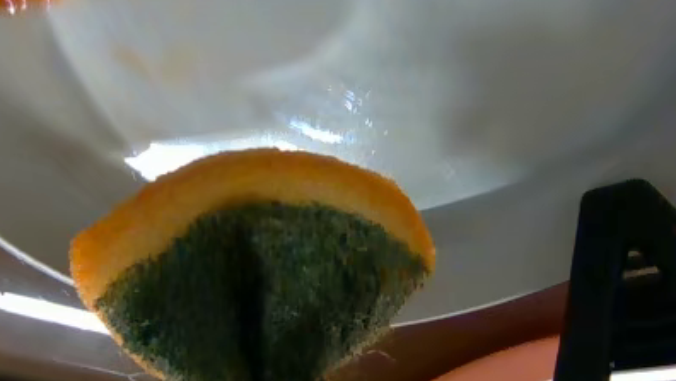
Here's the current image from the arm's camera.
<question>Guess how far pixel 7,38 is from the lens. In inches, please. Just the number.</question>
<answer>3.6</answer>
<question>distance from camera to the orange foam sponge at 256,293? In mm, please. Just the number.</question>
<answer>77</answer>
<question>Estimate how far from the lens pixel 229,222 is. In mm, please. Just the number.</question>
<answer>76</answer>
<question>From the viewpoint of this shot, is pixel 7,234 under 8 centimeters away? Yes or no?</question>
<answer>no</answer>
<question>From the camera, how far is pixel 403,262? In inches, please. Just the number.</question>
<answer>3.4</answer>
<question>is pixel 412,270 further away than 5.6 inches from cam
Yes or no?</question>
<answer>no</answer>
